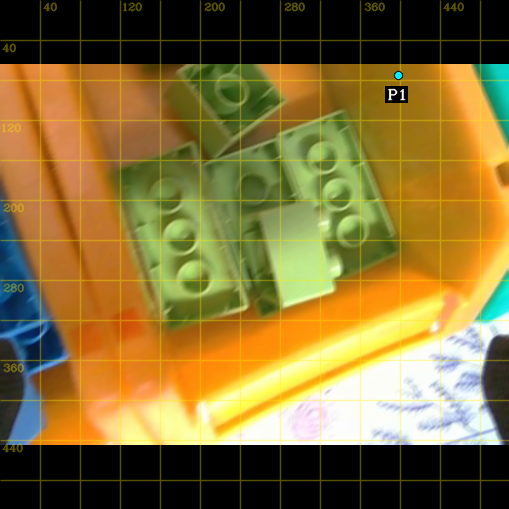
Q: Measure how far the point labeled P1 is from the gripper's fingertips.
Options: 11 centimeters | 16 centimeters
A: 11 centimeters
